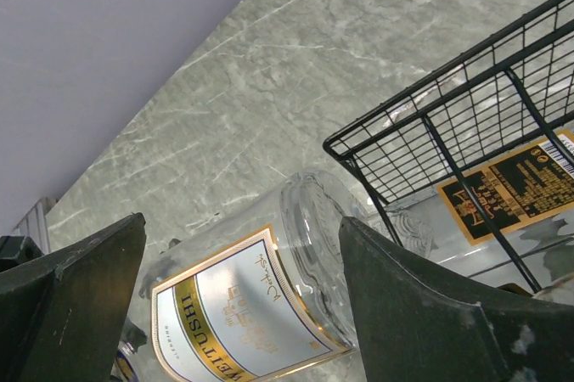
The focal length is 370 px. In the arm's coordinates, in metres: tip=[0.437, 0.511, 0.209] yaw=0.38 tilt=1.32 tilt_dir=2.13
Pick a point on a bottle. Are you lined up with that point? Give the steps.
Bottle: at (240, 311)
Where the gripper would land if it went straight down: (252, 227)
Gap right in the image ≈ -0.010 m
Gap up in the image ≈ -0.034 m
Image right, in the arm's axes = (cos(yaw), sin(yaw)) = (cos(0.38), sin(0.38)) = (0.929, 0.371)
Image up, in the arm's axes = (-sin(yaw), cos(yaw)) = (-0.371, 0.929)
Move = gap right × image right + gap up × image up = -0.010 × (0.929, 0.371) + (-0.034) × (-0.371, 0.929) = (0.003, -0.035) m
New position = tip + move = (0.437, 0.511) + (0.003, -0.035) = (0.440, 0.476) m
Length of the move = √(0.003² + (-0.035)²) = 0.035 m
Lined up (within 0.02 m)? 0.035 ≥ 0.02, so no
